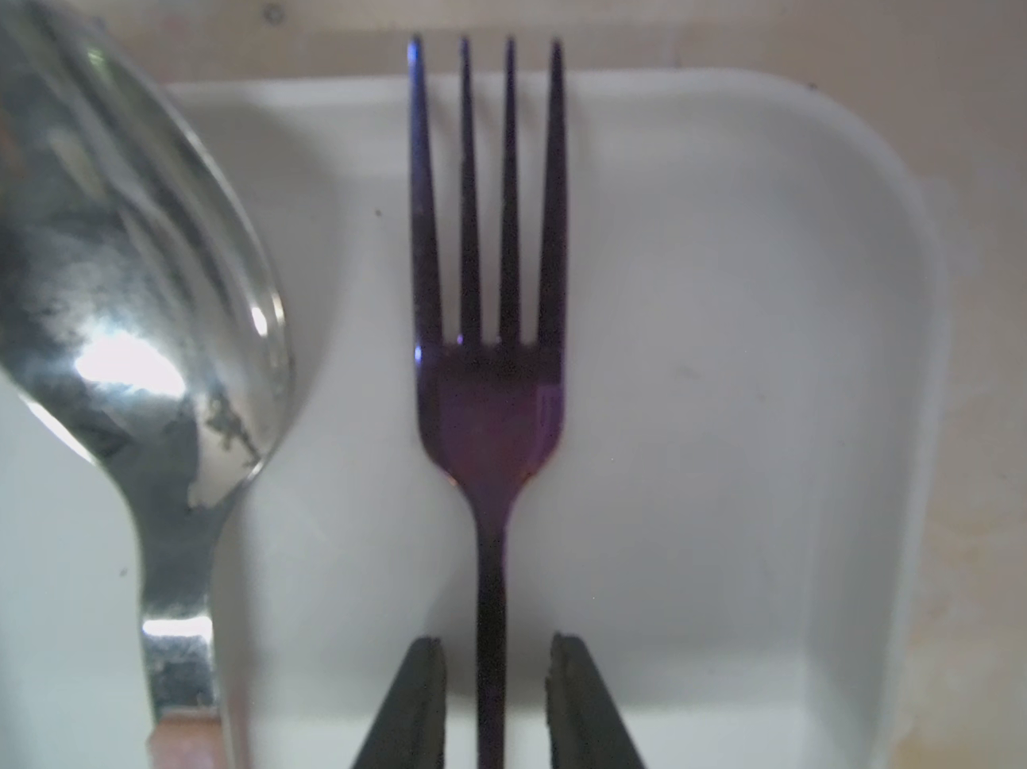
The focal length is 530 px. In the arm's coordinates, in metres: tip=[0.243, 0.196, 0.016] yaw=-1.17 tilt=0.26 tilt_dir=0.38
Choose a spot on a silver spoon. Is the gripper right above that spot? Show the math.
Silver spoon: at (98, 266)
Spot straight below the gripper: (535, 634)
Error right in the image ≈ -0.061 m
Error up in the image ≈ 0.062 m
Image right, in the arm's axes = (cos(yaw), sin(yaw)) = (cos(-1.17), sin(-1.17)) = (0.390, -0.921)
Image up, in the arm's axes = (-sin(yaw), cos(yaw)) = (0.921, 0.390)
Move = error right · image right + error up · image up = -0.061 · (0.390, -0.921) + 0.062 · (0.921, 0.390) = (0.033, 0.080) m
New position = tip + move = (0.243, 0.196) + (0.033, 0.080) = (0.276, 0.276) m
Distance to move = √(0.033² + 0.080²) = 0.087 m
Lined up (within 0.02 m)? 0.087 ≥ 0.02, so no
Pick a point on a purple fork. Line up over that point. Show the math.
Purple fork: at (488, 406)
Spot straight below the gripper: (535, 634)
Error right in the image ≈ -0.008 m
Error up in the image ≈ 0.042 m
Image right, in the arm's axes = (cos(yaw), sin(yaw)) = (cos(-1.17), sin(-1.17)) = (0.390, -0.921)
Image up, in the arm's axes = (-sin(yaw), cos(yaw)) = (0.921, 0.390)
Move = error right · image right + error up · image up = -0.008 · (0.390, -0.921) + 0.042 · (0.921, 0.390) = (0.036, 0.024) m
New position = tip + move = (0.243, 0.196) + (0.036, 0.024) = (0.279, 0.220) m
Distance to move = √(0.036² + 0.024²) = 0.043 m
Lined up before the move (within 0.02 m)? 0.043 ≥ 0.02, so no
